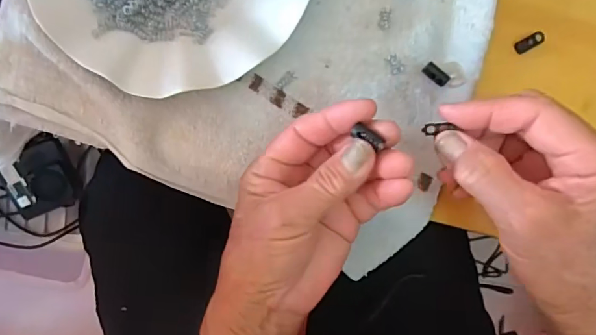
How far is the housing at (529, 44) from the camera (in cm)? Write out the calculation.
Endpoints: (514, 50), (544, 35)
True span ≈ 2.4 cm
Span in the image = √((544 - 514)² + (50 - 35)²) = 34 px
Focal length ≈ 460 px
Depth = focal length · true span / span in the image = 460 · 2.4 / 34 = 32.5 cm
